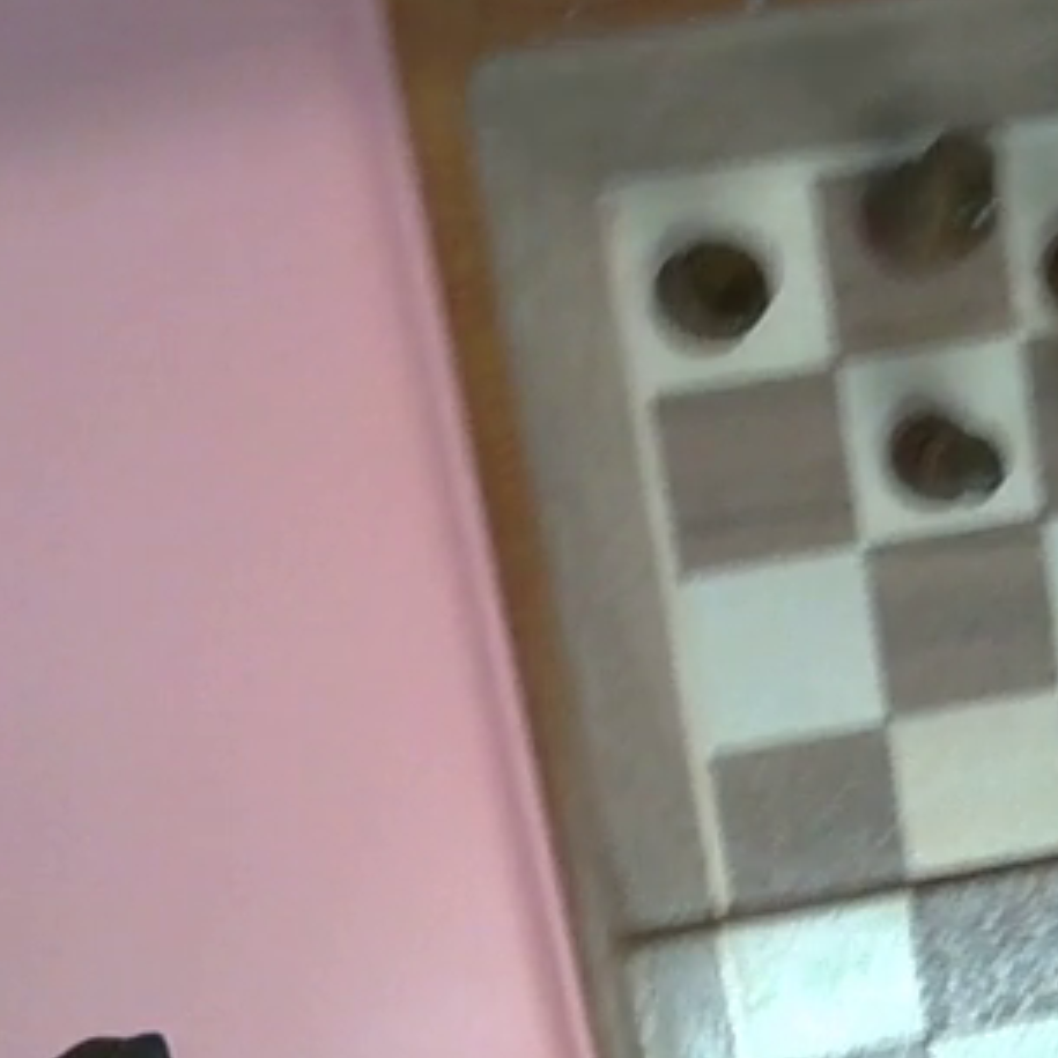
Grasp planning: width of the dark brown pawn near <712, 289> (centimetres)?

1.6

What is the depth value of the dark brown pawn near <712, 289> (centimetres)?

21.1

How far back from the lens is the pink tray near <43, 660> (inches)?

9.3

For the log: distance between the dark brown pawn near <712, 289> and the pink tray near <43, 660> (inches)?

5.2

